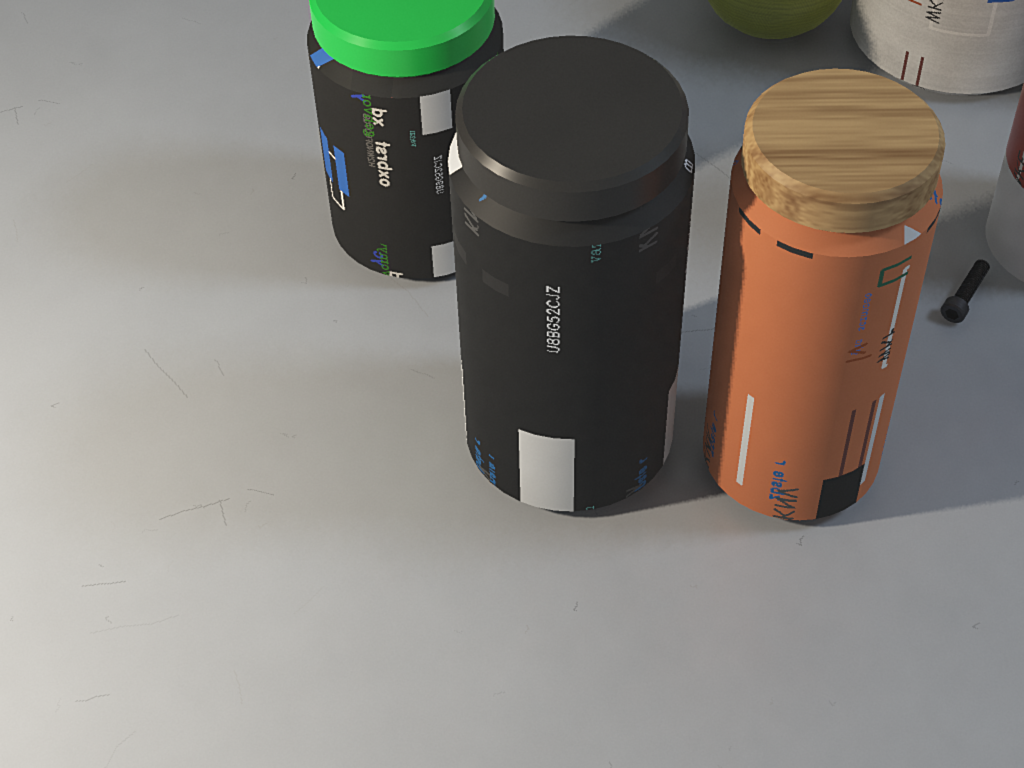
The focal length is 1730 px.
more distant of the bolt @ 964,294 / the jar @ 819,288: The bolt.
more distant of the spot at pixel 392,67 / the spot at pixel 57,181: The spot at pixel 57,181.
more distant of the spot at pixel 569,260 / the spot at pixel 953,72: The spot at pixel 953,72.
